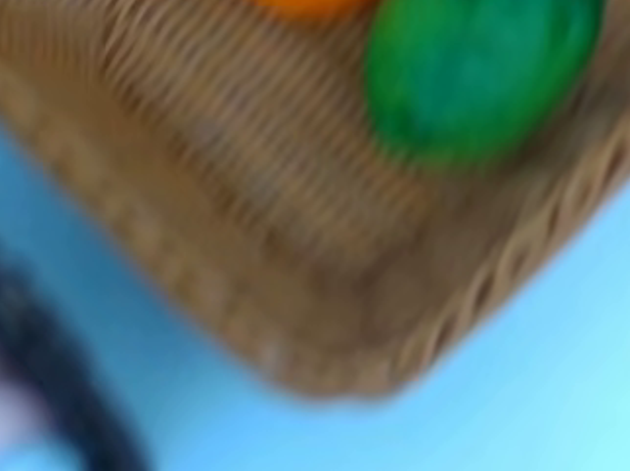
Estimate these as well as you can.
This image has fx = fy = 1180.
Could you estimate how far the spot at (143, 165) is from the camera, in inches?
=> 14.0 inches
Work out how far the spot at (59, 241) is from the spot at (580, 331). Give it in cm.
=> 17.0 centimetres
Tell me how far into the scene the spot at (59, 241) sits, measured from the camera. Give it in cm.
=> 39.1 centimetres
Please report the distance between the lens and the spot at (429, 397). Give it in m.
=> 0.372 metres
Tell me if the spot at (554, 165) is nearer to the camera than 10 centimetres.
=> No
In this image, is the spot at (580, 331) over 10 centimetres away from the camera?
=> Yes
